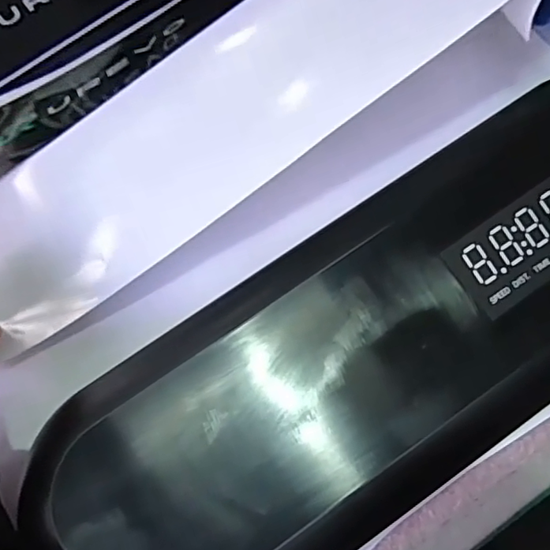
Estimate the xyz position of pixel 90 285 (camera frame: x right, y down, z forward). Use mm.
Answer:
(-115, 11, 374)

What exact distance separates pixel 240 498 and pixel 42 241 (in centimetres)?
21.9

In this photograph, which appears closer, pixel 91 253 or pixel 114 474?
pixel 114 474

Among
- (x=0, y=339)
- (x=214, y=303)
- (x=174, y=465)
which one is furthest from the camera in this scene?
(x=0, y=339)

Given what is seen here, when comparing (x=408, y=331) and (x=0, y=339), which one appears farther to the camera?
(x=0, y=339)

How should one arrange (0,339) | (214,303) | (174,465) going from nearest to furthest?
(174,465), (214,303), (0,339)

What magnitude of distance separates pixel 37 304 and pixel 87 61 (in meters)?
0.208

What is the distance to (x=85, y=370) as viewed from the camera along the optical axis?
1.122 ft

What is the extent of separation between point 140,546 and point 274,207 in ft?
0.702

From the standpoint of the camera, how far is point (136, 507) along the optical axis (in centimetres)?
28.5

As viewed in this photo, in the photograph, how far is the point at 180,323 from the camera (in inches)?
13.47

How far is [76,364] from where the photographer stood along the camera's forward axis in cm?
34.9

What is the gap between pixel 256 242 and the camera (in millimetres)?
358

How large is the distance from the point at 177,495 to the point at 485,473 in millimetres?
177

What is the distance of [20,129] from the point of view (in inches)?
17.72

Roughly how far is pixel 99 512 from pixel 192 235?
17.4 cm

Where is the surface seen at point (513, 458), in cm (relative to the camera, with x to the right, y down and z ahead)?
(14.3, 11.1, 30.3)

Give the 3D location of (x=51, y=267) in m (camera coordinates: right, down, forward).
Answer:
(-0.142, 0.000, 0.386)

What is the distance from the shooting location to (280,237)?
14.05 inches

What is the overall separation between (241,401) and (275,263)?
0.302ft

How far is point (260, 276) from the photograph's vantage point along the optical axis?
348 millimetres

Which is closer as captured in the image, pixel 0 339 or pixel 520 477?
pixel 520 477

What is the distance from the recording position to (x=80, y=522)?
0.284m
